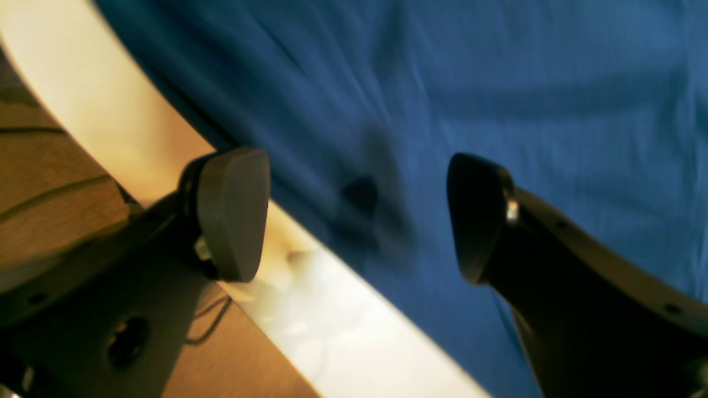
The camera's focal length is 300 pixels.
Tell me how far into the scene the spot at x=359, y=226 sits, measured from the camera.
19.2 cm
The spot at x=483, y=273 is less than 4.9 cm from camera, true? Answer yes or no.
No
Along the viewing direction, how far away is the spot at x=380, y=135?
18.9 cm
